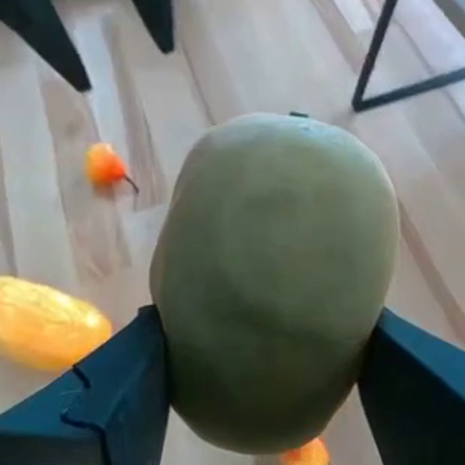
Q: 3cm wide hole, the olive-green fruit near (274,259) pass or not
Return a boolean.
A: false
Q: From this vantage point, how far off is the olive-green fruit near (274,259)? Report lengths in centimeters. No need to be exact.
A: 8cm
